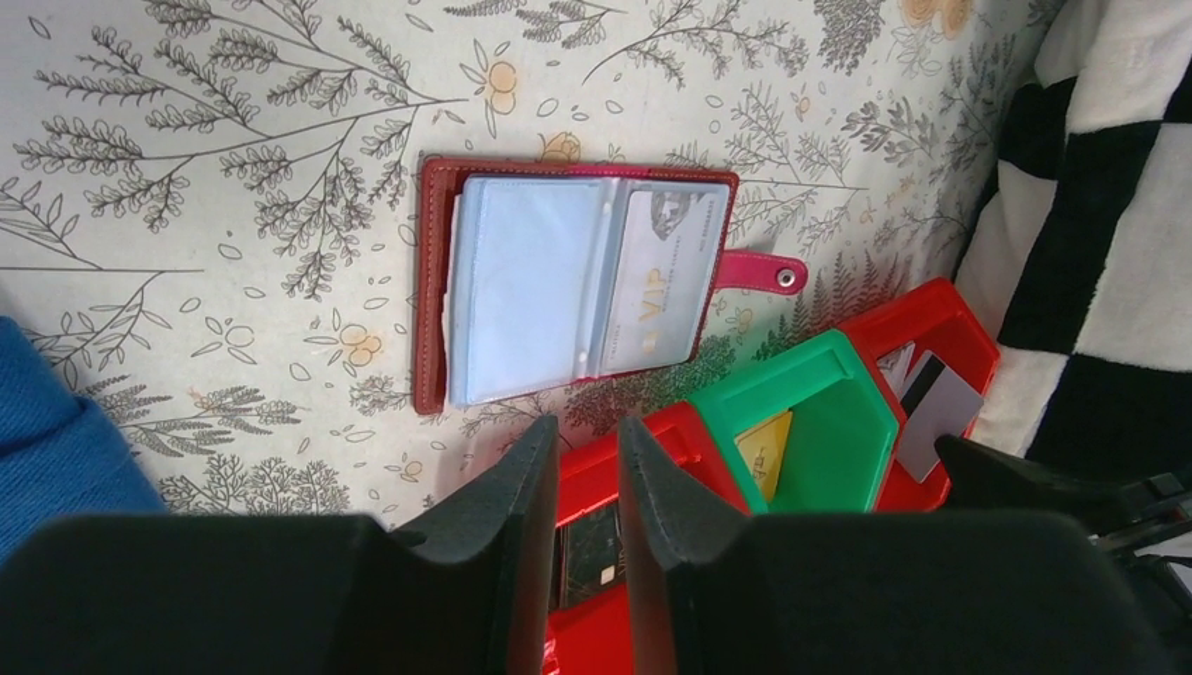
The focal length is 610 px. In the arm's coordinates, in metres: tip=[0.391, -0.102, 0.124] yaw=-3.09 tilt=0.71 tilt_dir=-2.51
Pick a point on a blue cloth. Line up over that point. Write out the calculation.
Blue cloth: at (68, 467)
Where the gripper would land: (427, 280)
Offset right in the picture ≈ -0.112 m
Offset up in the picture ≈ -0.019 m
Picture right, in the arm's axes = (cos(yaw), sin(yaw)) = (cos(-3.09), sin(-3.09)) = (-0.999, -0.052)
Picture up, in the arm's axes = (-sin(yaw), cos(yaw)) = (0.052, -0.999)
Move = offset right · picture right + offset up · picture up = -0.112 · (-0.999, -0.052) + (-0.019) · (0.052, -0.999) = (0.111, 0.025) m
Goal = tip + move = (0.391, -0.102) + (0.111, 0.025) = (0.502, -0.077) m
Length of the move = √(0.111² + 0.025²) = 0.114 m
Lined up to begin with (within 0.02 m)? 0.114 ≥ 0.02, so no
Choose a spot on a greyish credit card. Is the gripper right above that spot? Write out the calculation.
Greyish credit card: at (672, 217)
Where the gripper would land: (427, 280)
Offset right in the picture ≈ 0.114 m
Offset up in the picture ≈ 0.005 m
Picture right, in the arm's axes = (cos(yaw), sin(yaw)) = (cos(-3.09), sin(-3.09)) = (-0.999, -0.052)
Picture up, in the arm's axes = (-sin(yaw), cos(yaw)) = (0.052, -0.999)
Move = offset right · picture right + offset up · picture up = 0.114 · (-0.999, -0.052) + 0.005 · (0.052, -0.999) = (-0.114, -0.011) m
Goal = tip + move = (0.391, -0.102) + (-0.114, -0.011) = (0.277, -0.113) m
Length of the move = √((-0.114)² + (-0.011)²) = 0.115 m
Lined up (within 0.02 m)? 0.115 ≥ 0.02, so no
